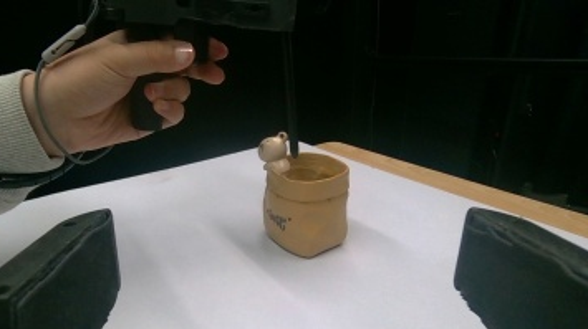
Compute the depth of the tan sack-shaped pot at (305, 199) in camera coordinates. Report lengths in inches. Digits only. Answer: 12.0
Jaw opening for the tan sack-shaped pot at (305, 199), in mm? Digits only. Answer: 75
